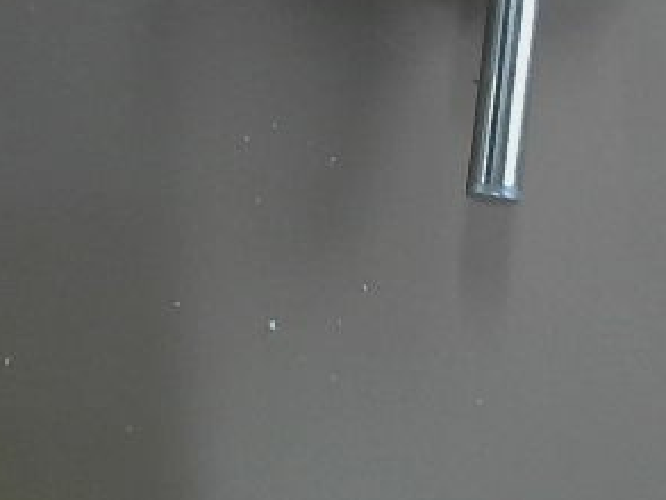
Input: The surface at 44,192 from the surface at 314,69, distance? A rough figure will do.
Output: around 11 cm
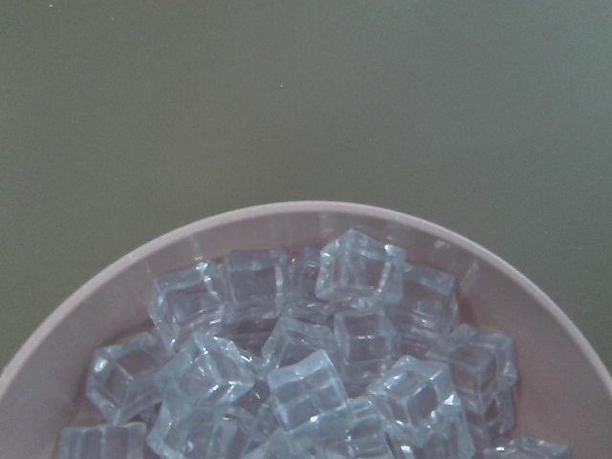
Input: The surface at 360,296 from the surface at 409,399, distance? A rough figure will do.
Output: around 4 cm
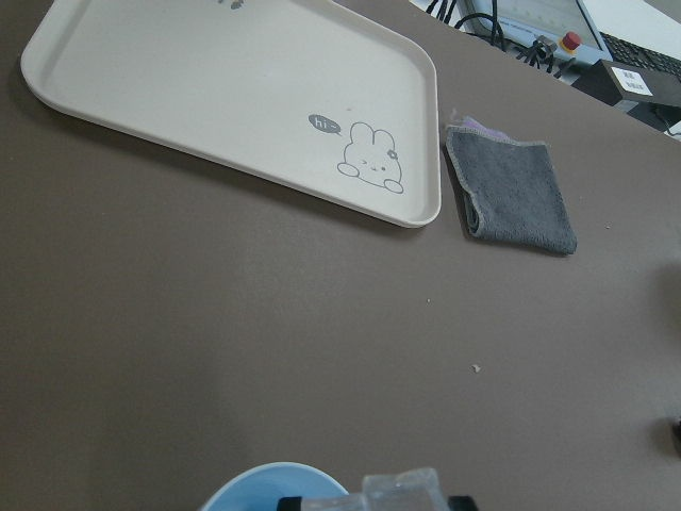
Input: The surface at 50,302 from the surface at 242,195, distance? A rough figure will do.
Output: around 13 cm
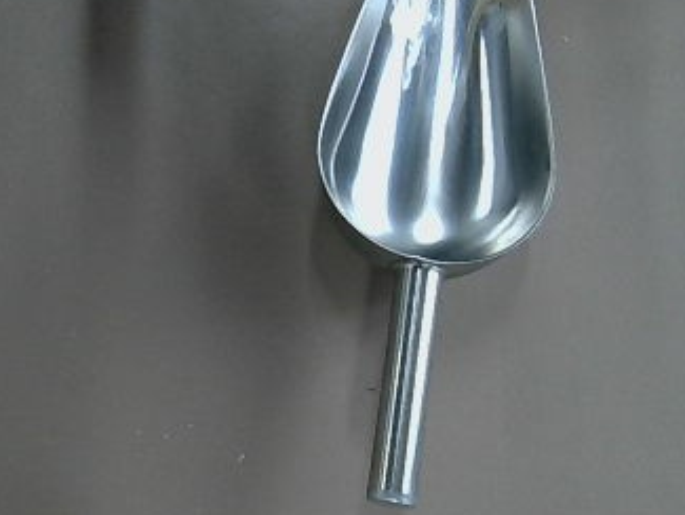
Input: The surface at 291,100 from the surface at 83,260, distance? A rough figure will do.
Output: around 12 cm
